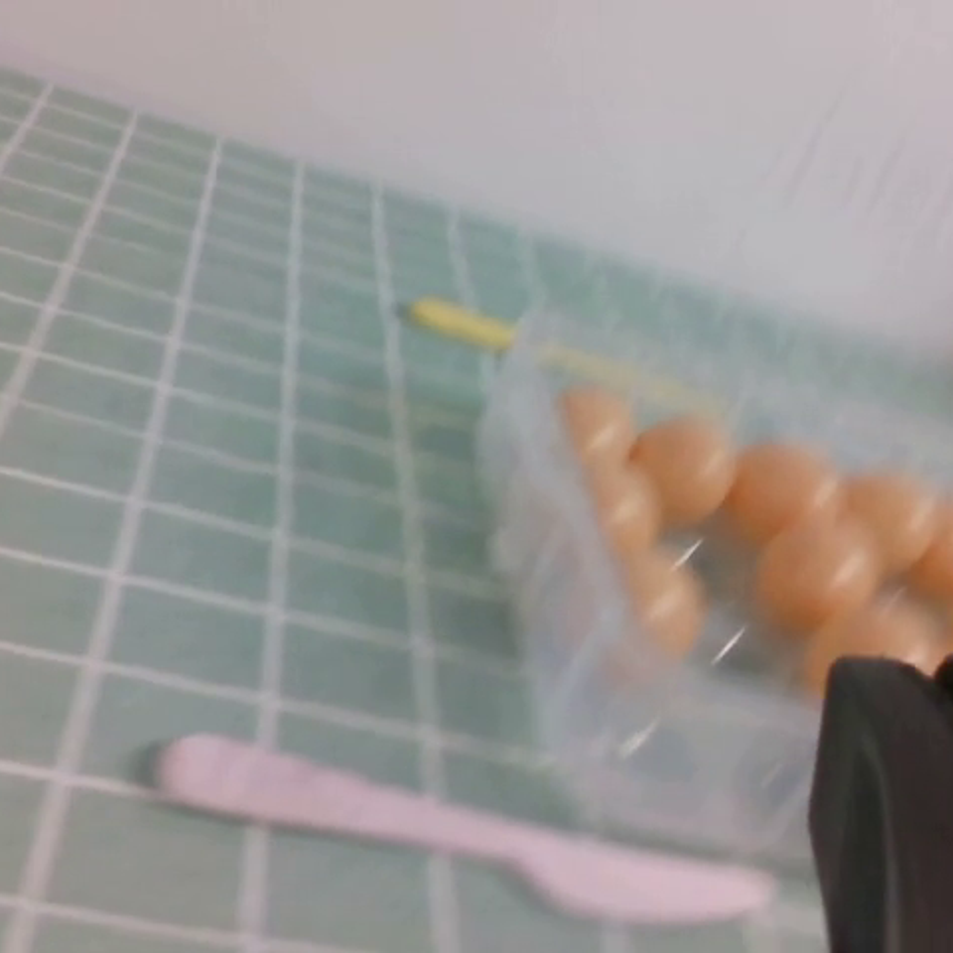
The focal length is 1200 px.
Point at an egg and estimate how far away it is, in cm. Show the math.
Pixel: (683, 455)
Endpoints: (665, 422), (712, 511)
Size in pixels = sqrt((712 - 665)^2 + (511 - 422)^2) = 101 px
Physical size ≈ 4.1 cm
Depth = focal length * physical size / size in pixels = 1200 * 4.1 / 101 = 48.7 cm
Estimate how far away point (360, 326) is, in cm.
54.9
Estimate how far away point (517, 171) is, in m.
0.731
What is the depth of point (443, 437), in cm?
48.4
